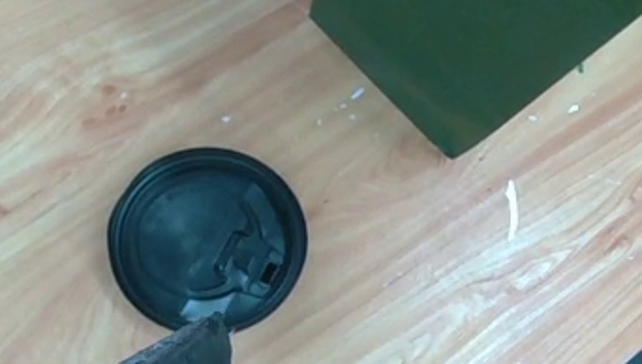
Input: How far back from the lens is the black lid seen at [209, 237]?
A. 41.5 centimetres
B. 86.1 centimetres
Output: A. 41.5 centimetres
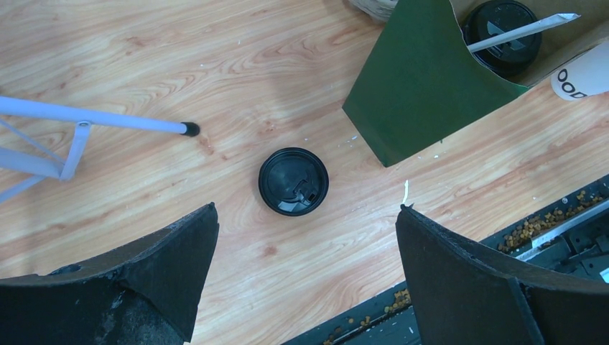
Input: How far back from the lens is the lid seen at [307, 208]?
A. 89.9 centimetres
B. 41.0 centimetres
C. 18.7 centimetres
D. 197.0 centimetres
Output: B. 41.0 centimetres
